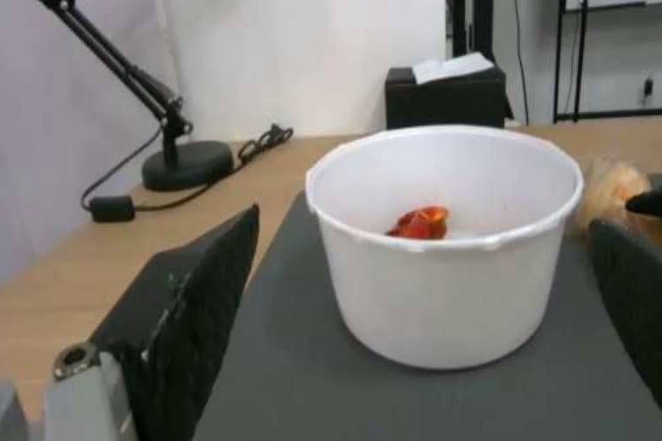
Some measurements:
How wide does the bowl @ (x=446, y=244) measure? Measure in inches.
6.7

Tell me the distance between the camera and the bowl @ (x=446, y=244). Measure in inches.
10.2

